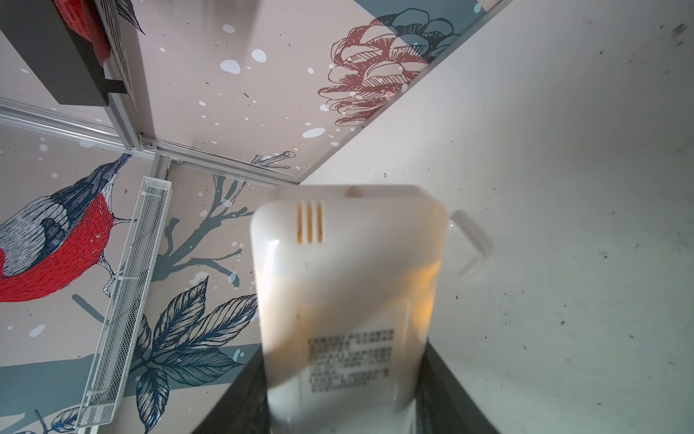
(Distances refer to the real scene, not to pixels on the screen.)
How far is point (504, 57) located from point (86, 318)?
86.1cm

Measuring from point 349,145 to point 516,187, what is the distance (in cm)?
33.8

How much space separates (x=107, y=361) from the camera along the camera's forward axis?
507 millimetres

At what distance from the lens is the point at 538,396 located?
0.591 feet

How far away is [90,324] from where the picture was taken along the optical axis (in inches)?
21.00

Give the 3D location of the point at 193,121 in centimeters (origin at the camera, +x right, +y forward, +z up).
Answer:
(-35.1, 55.9, 19.7)

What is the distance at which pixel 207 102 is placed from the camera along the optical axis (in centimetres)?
49.6

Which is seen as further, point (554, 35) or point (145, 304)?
point (145, 304)

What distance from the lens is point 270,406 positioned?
7.9 centimetres

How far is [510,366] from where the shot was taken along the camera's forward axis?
198 millimetres

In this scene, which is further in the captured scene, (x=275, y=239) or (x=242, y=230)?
(x=242, y=230)

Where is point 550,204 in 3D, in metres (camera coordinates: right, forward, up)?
(0.162, 0.193, 0.006)

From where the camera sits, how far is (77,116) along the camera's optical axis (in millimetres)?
547

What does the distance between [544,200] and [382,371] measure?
0.655 feet

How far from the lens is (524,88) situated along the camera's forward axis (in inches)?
8.82

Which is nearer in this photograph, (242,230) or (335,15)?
(335,15)

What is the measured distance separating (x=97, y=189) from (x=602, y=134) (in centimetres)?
86.9

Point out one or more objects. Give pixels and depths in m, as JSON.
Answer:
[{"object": "white remote control", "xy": [349, 270], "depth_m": 0.063}]
